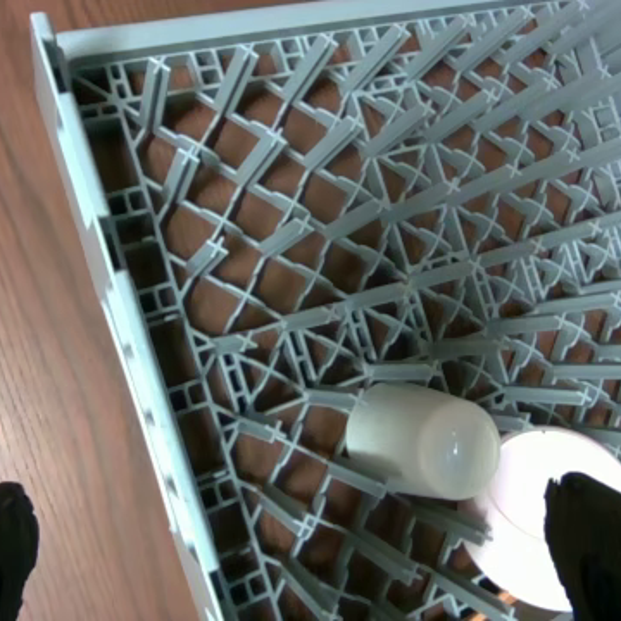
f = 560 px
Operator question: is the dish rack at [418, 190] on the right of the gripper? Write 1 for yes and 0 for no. 1
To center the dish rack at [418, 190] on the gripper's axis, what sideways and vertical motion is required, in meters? 0.109 meters to the right and 0.037 meters down
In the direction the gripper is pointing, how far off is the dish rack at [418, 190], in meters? 0.372 meters
